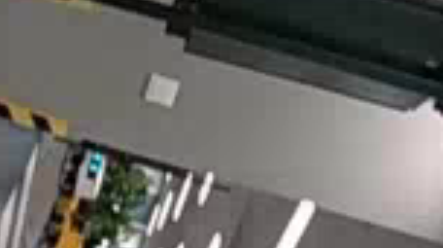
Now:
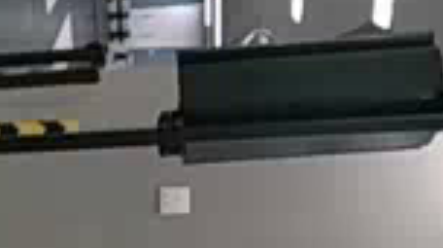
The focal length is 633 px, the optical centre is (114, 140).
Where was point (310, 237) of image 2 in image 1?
[273, 166]
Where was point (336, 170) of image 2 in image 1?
[321, 112]
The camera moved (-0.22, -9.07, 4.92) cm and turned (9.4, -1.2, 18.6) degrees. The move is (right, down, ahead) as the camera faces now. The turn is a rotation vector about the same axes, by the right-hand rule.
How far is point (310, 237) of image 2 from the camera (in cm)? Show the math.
Match in image 1: (273, 166)
Lens distortion: small
Without the rotation = (273, 166) rotated by (-9.4, 1.2, -18.6) degrees = (306, 214)
Parallax in y = 214 - 237 = -23 px
Pixels from centre = 214 - 140 = 74 px
Depth = (focal length * move down - pixels from centre * move ahead) / parallax = (633 * (-9.07) - 74 * 4.92) / (-23) = (-5741.31 - 364.08) / (-23) = -6105.39 / (-23) = 265.5 cm
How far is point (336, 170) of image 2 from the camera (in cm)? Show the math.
Match in image 1: (321, 112)
Lens distortion: small
Without the rotation = (321, 112) rotated by (-9.4, 1.2, -18.6) degrees = (332, 147)
Parallax in y = 147 - 170 = -23 px
Pixels from centre = 147 - 140 = 7 px
Depth = (focal length * move down - pixels from centre * move ahead) / parallax = (633 * (-9.07) - 7 * 4.92) / (-23) = (-5741.31 - 34.44) / (-23) = -5775.75 / (-23) = 251.1 cm
